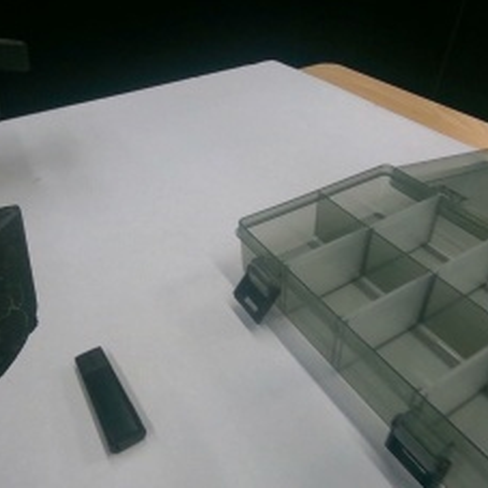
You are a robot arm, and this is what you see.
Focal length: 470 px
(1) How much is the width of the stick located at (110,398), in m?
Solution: Best guess: 0.016 m.
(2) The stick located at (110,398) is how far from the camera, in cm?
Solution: Looks like 23.3 cm.
